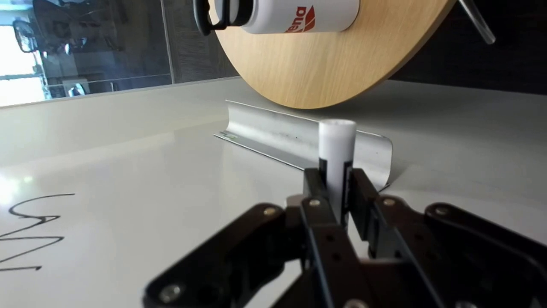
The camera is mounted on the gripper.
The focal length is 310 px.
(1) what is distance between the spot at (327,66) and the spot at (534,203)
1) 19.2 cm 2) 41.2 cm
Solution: 2
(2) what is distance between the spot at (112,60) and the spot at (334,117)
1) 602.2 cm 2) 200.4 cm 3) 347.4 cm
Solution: 2
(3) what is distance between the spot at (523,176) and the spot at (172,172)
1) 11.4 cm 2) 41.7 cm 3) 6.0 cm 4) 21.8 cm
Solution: 2
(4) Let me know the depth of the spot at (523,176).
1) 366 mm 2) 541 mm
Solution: 1
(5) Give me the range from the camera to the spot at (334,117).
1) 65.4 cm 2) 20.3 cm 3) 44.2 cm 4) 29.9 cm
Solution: 1
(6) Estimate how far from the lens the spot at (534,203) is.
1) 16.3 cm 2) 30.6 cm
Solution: 2
